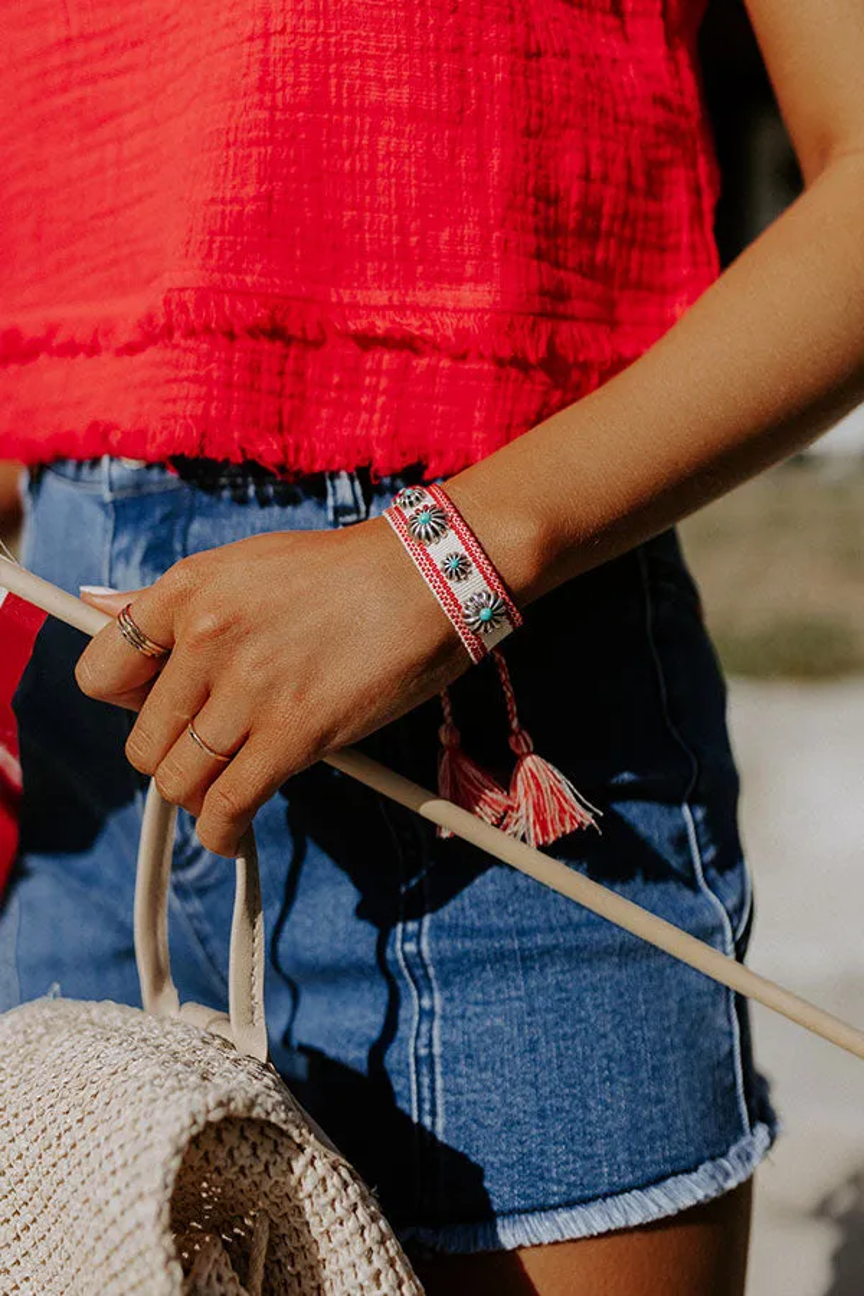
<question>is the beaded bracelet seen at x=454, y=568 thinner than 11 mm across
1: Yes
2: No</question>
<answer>2</answer>
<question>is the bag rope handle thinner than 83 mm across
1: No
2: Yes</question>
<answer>2</answer>
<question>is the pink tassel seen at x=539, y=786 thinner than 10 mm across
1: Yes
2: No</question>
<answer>2</answer>
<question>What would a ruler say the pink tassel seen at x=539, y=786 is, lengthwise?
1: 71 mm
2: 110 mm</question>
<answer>1</answer>
